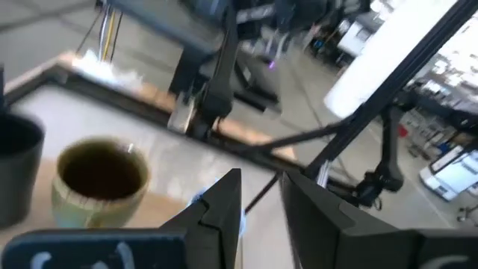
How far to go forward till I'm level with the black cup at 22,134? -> 6.0in
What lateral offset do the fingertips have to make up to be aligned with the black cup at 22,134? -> 9.9in left
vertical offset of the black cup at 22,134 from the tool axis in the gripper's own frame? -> 1.3in down
